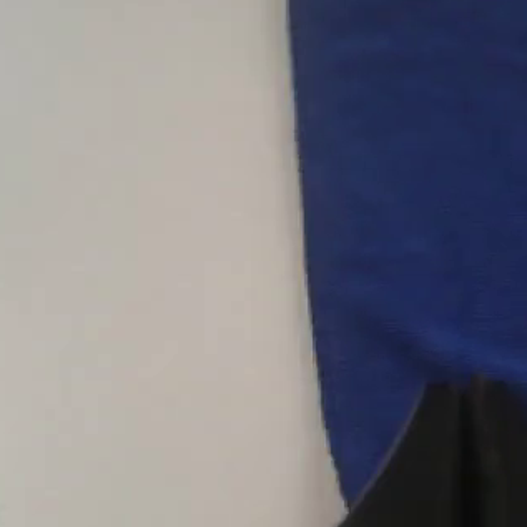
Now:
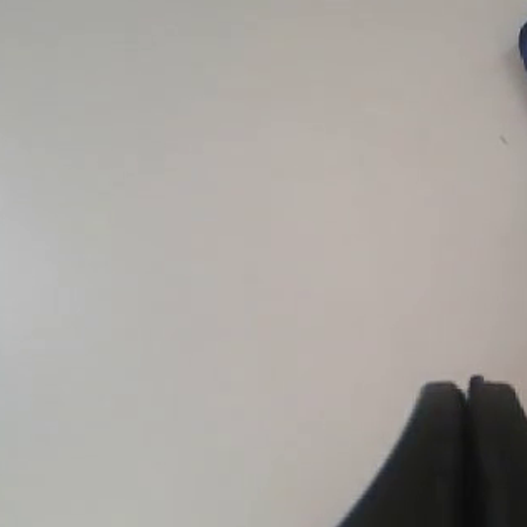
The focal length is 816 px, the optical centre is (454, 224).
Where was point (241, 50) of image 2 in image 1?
out of view
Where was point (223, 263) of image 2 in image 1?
[257, 119]
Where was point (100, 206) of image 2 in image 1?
[112, 17]
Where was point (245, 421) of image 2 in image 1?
[265, 313]
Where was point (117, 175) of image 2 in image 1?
out of view
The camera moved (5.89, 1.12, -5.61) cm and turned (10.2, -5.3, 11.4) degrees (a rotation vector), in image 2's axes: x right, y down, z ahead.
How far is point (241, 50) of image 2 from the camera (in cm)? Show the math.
In image 1: out of view, so can't triangulate
Estimated depth ≈ 44.1 cm
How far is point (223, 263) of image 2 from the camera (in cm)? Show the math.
In image 1: (257, 119)
Lens distortion: small
Corrected for the turn = (257, 119) rotated by (-10.2, 5.3, -11.4) degrees = (333, 297)
Parallax in x = 333 - 223 = 110 px
Pixels from centre = 333 - 454 = -121 px
Depth = (focal length * move right - pixels from centre * move ahead) / parallax = (816 * 5.89 - (-121) * (-5.61)) / 110 = (4806.24 - 678.81) / 110 = 4127.43 / 110 = 37.5 cm
